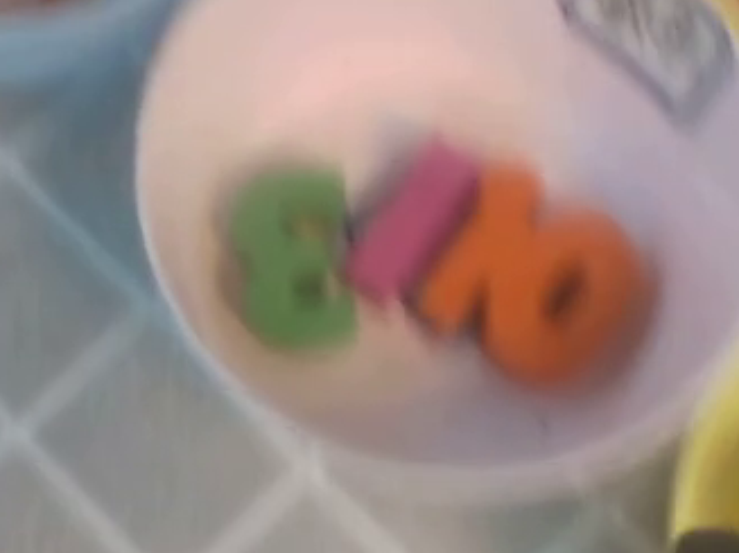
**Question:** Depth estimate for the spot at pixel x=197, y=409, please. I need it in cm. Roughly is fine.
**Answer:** About 29 centimetres.

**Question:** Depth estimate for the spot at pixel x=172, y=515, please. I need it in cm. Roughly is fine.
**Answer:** About 28 centimetres.

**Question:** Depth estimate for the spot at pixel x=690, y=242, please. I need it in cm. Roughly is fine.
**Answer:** About 28 centimetres.

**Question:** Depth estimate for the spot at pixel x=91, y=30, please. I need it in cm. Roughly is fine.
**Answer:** About 28 centimetres.

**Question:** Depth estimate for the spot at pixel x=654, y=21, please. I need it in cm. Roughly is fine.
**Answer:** About 28 centimetres.

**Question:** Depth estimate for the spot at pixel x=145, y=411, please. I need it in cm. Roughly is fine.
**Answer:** About 29 centimetres.

